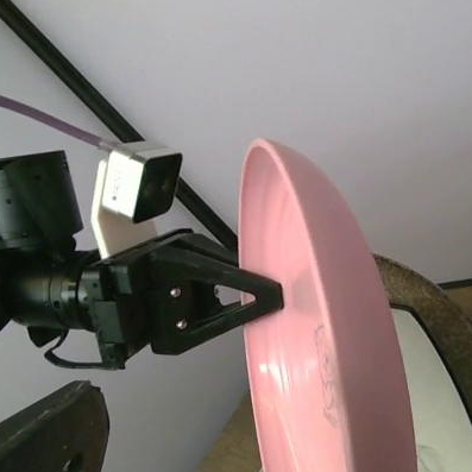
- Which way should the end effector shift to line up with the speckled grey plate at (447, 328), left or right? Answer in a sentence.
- To grasp the speckled grey plate at (447, 328), the jaws have to slide right.
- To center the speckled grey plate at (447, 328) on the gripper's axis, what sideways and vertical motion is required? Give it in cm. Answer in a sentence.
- To line the gripper up with the speckled grey plate at (447, 328) in its own frame, it should move 12.2 centimetres right and 16.1 centimetres down.
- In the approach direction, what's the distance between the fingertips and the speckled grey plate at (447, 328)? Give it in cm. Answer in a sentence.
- Only counting the approach direction, the speckled grey plate at (447, 328) is forward of the fingertip plane by 25.1 centimetres.
